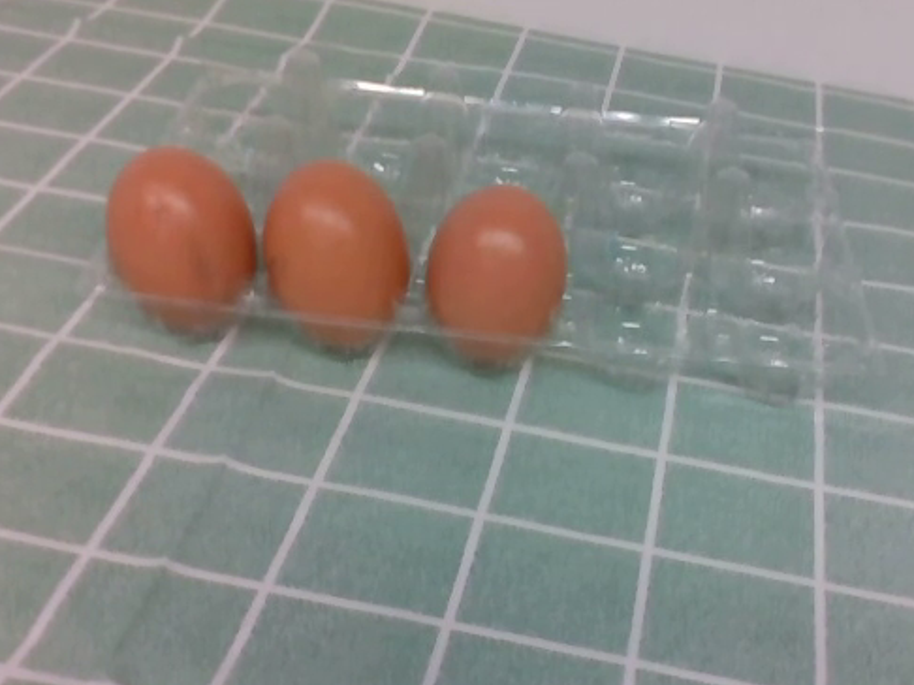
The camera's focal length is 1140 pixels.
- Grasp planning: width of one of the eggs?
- 4.0 centimeters.
